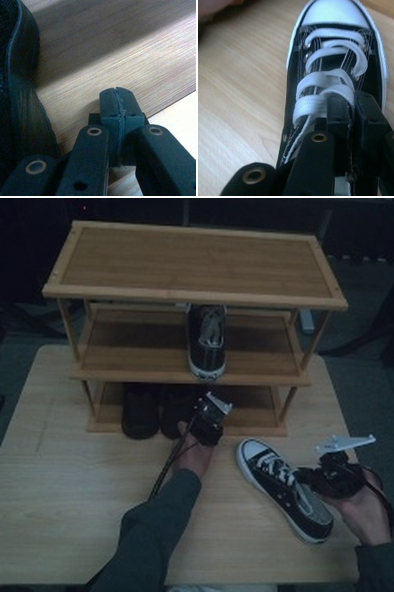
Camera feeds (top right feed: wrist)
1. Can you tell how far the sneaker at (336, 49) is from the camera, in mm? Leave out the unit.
153
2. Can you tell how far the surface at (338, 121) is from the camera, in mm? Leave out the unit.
79
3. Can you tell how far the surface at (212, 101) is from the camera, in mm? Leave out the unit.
222
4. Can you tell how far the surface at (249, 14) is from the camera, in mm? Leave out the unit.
256
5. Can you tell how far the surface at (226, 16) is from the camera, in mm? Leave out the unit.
263
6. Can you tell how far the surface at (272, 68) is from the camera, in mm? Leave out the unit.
219
